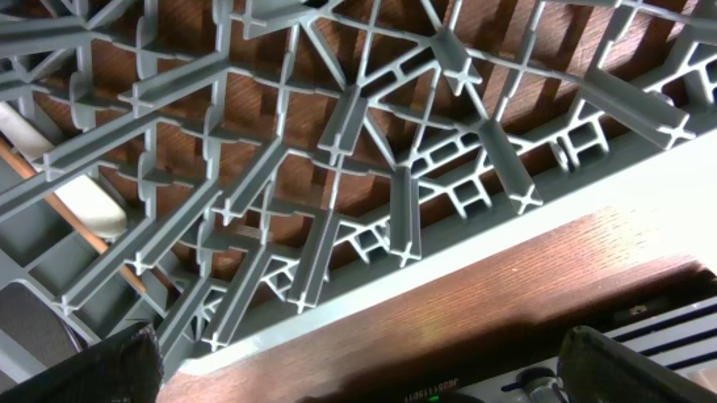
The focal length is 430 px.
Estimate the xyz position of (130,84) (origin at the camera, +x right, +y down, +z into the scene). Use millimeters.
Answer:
(-133, -69, 248)

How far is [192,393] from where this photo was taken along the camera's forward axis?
1.245 feet

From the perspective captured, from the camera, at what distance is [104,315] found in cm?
28.5

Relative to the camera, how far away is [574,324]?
30.5 cm

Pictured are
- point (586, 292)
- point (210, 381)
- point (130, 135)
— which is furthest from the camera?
point (210, 381)

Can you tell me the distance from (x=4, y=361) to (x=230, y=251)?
13.0 cm

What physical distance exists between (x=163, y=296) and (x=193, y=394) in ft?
0.402

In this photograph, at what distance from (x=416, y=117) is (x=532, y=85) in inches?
2.64

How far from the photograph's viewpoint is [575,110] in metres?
0.215

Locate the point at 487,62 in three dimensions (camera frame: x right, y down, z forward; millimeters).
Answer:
(68, -74, 222)

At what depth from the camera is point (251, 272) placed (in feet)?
0.821

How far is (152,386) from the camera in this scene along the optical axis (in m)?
0.094

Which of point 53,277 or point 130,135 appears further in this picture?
point 53,277

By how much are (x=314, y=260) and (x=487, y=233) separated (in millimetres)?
99

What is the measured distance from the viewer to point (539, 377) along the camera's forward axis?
28.7 centimetres

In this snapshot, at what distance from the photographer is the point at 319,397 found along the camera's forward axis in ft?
1.201

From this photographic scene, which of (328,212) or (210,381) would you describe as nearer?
(328,212)
